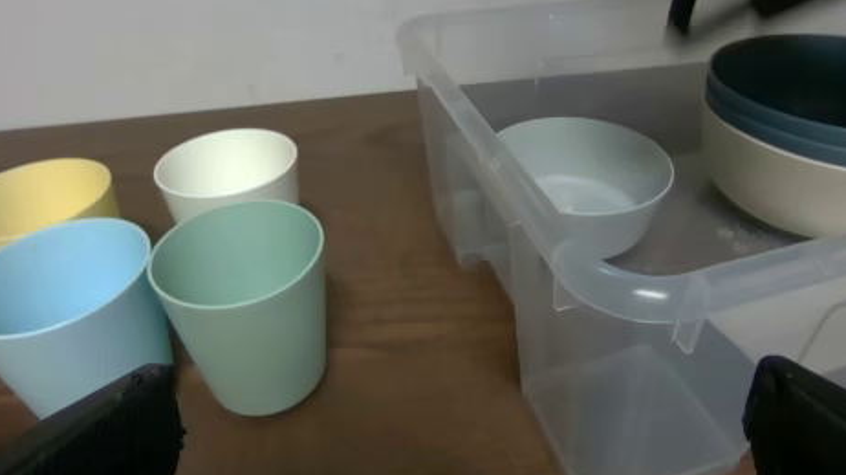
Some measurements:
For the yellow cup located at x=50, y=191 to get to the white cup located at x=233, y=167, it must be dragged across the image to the right.
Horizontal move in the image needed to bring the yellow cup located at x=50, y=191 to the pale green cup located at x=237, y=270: right.
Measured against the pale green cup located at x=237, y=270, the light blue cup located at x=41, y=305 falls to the left in the image.
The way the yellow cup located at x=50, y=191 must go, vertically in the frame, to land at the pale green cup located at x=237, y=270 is down.
